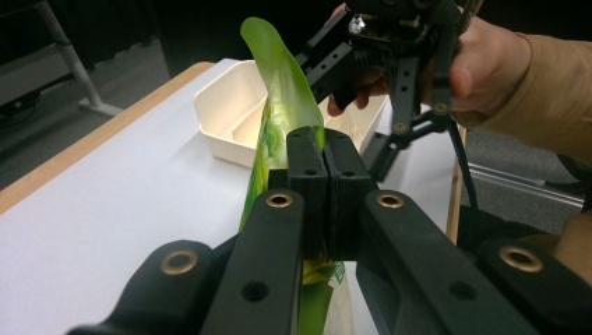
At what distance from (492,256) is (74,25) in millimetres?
2665

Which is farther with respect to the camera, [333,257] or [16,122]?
[16,122]

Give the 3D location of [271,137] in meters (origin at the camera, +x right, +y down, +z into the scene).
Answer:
(-0.010, -0.013, 0.128)

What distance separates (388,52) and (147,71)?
237.0 centimetres

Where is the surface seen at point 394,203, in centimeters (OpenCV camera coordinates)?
(2.5, 0.9, 7.9)

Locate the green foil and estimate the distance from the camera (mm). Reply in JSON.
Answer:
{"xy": [279, 105], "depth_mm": 130}

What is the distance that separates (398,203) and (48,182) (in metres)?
0.528

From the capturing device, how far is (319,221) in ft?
0.286

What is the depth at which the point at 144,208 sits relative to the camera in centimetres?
38.1

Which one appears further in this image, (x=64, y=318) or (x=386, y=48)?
(x=64, y=318)

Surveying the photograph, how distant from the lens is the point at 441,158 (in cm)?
43.5

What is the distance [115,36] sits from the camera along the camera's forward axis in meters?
2.281

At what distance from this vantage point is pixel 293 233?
0.066m

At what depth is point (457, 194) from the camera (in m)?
0.389

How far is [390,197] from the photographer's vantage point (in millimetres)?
79

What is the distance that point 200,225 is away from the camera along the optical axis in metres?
0.360

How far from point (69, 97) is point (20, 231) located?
6.632 ft

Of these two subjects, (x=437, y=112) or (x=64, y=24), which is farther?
(x=64, y=24)
